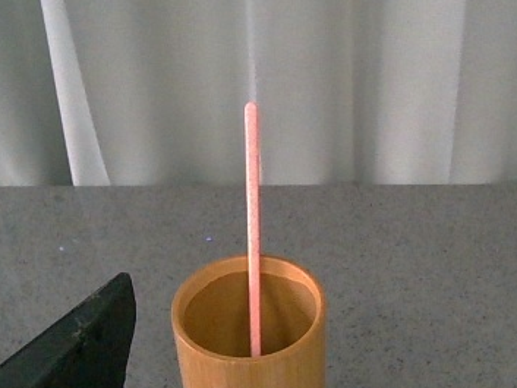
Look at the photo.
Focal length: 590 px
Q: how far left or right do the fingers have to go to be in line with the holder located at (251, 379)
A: left: 39 mm
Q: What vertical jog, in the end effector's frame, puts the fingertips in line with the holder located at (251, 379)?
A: down: 165 mm
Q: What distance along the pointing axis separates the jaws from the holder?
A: approx. 116 mm
